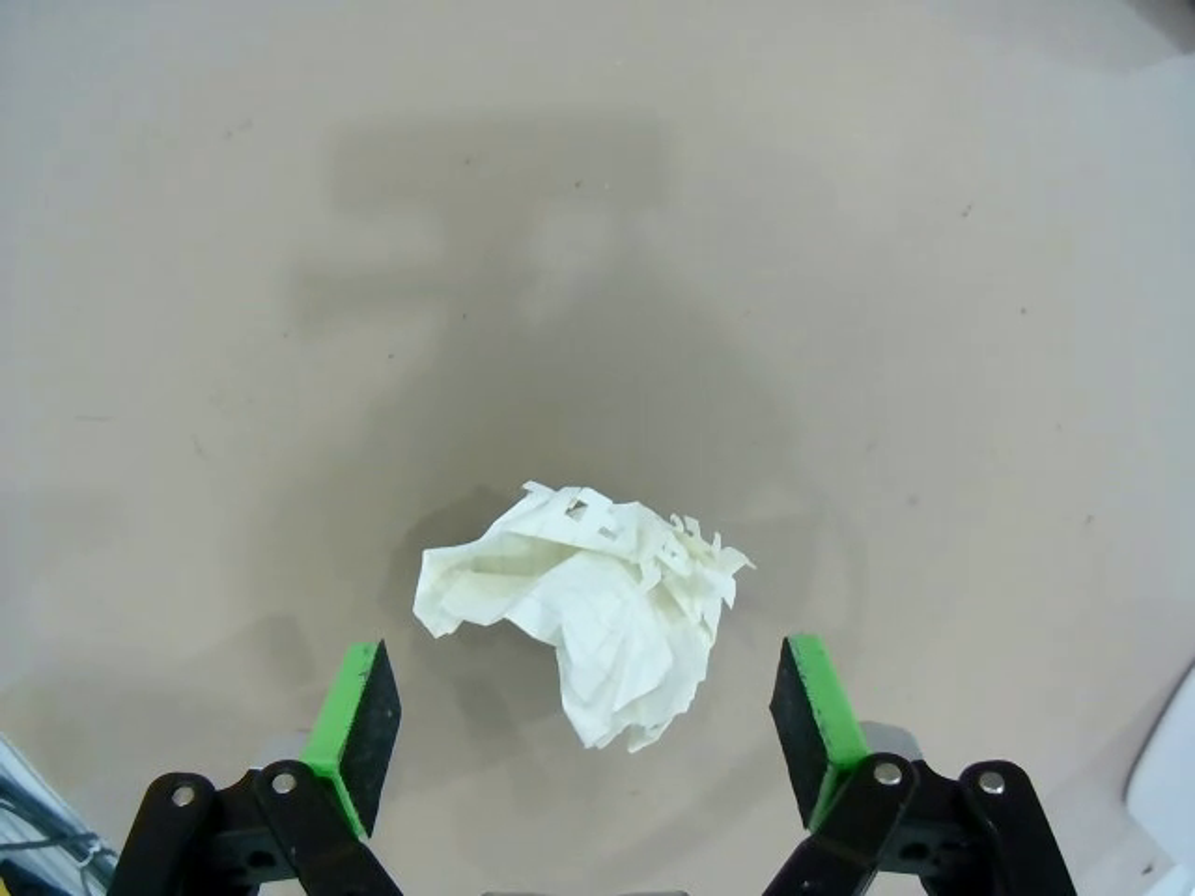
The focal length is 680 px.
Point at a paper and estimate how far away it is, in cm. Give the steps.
Pixel: (620, 587)
Edges: (493, 524), (702, 677)
Size in pixels = √((702 − 493)² + (677 − 524)²) = 259 px
Physical size ≈ 5.6 cm
Distance = focal length × physical size ÷ size in pixels = 680 × 5.6 ÷ 259 = 14.7 cm
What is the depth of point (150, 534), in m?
0.157
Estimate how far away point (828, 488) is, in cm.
18.1
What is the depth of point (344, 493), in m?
0.162
